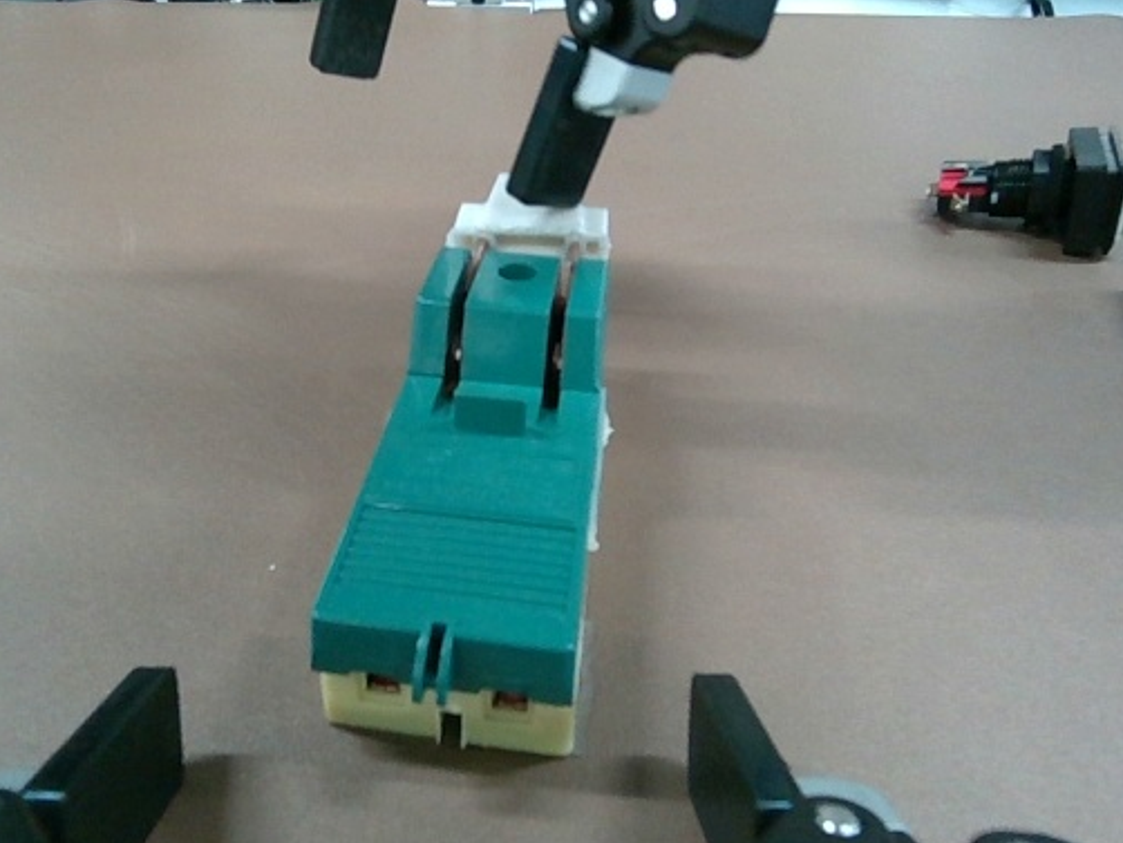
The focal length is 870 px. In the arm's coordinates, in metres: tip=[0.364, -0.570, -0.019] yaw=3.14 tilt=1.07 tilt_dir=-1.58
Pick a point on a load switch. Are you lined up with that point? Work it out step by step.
Load switch: at (475, 499)
Where the gripper would land, going straight down: (433, 724)
Error right in the image ≈ 0.009 m
Error up in the image ≈ 0.022 m
Image right, in the arm's axes = (cos(yaw), sin(yaw)) = (cos(3.14), sin(3.14)) = (-1.000, 0.002)
Image up, in the arm's axes = (-sin(yaw), cos(yaw)) = (-0.002, -1.000)
Move = error right · image right + error up · image up = 0.009 · (-1.000, 0.002) + 0.022 · (-0.002, -1.000) = (-0.009, -0.022) m
New position = tip + move = (0.364, -0.570) + (-0.009, -0.022) = (0.355, -0.592) m
Length of the move = √((-0.009)² + (-0.022)²) = 0.024 m
Lined up (within 0.02 m)? 0.024 ≥ 0.02, so no
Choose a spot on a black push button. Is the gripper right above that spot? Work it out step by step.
Black push button: at (1041, 191)
Where the gripper would land, going straight down: (433, 724)
Error right in the image ≈ 0.219 m
Error up in the image ≈ 0.204 m
Image right, in the arm's axes = (cos(yaw), sin(yaw)) = (cos(3.14), sin(3.14)) = (-1.000, 0.002)
Image up, in the arm's axes = (-sin(yaw), cos(yaw)) = (-0.002, -1.000)
Move = error right · image right + error up · image up = 0.219 · (-1.000, 0.002) + 0.204 · (-0.002, -1.000) = (-0.219, -0.204) m
New position = tip + move = (0.364, -0.570) + (-0.219, -0.204) = (0.145, -0.774) m
Length of the move = √((-0.219)² + (-0.204)²) = 0.299 m
Lined up (within 0.02 m)? 0.299 ≥ 0.02, so no
